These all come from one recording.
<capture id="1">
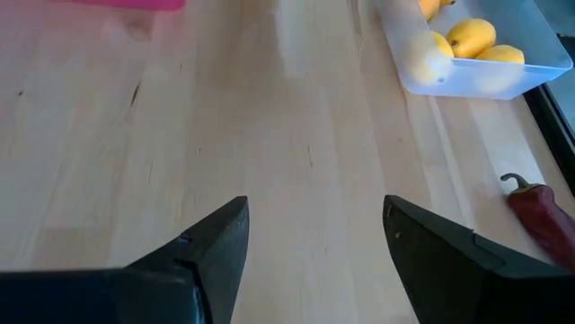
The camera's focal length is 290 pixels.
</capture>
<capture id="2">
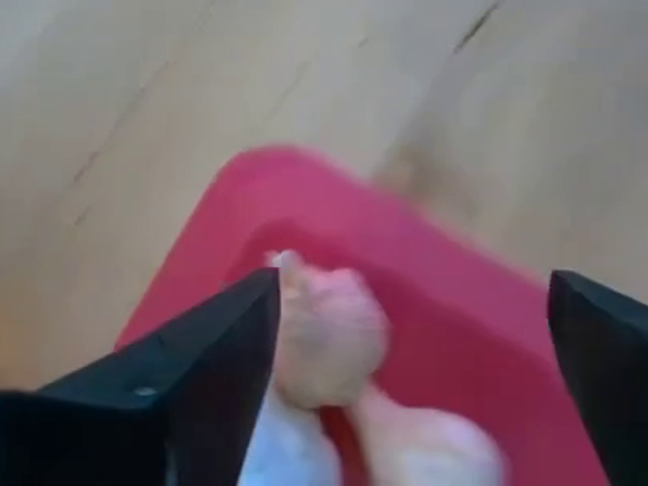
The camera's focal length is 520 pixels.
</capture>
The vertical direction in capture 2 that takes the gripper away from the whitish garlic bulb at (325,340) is up.
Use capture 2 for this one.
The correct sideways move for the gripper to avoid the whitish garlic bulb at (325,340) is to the right.
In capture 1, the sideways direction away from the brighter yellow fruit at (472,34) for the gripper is left.
